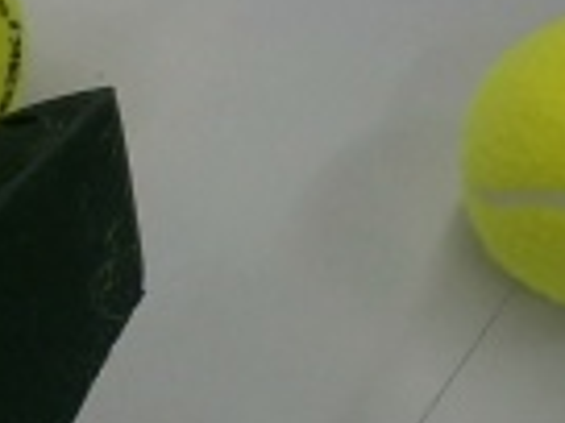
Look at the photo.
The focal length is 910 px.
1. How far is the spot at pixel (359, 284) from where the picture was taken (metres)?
0.210 metres
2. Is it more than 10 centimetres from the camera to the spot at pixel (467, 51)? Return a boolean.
true
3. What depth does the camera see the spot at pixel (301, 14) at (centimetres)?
25.6 centimetres
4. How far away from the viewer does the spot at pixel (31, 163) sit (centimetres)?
8.6 centimetres
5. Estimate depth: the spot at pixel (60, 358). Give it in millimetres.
90 millimetres
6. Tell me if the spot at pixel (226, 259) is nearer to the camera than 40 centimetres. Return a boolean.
true
